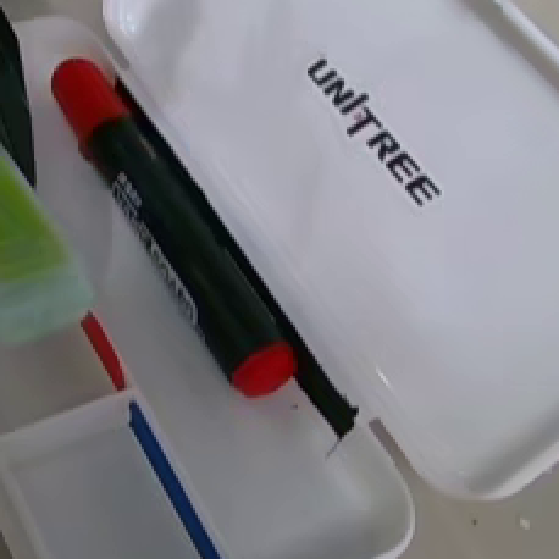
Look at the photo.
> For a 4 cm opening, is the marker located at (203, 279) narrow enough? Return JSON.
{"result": true}
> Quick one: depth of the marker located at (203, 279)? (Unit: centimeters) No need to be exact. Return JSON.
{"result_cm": 26}
